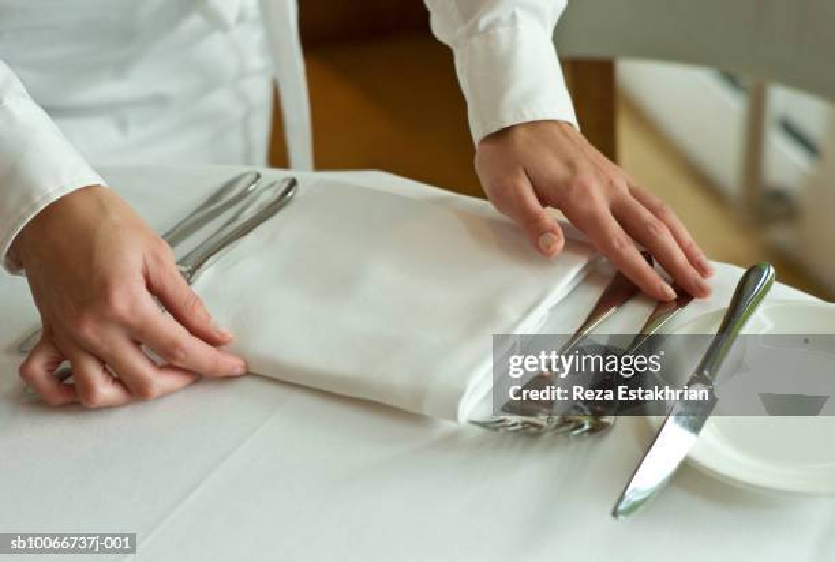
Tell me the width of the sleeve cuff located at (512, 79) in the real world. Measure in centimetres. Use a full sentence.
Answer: A grasp on the sleeve cuff located at (512, 79) requires a jaw opening of about 9.1 centimetres.
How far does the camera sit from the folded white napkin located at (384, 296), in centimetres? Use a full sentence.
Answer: Measured from the camera, the folded white napkin located at (384, 296) is 92.0 centimetres away.
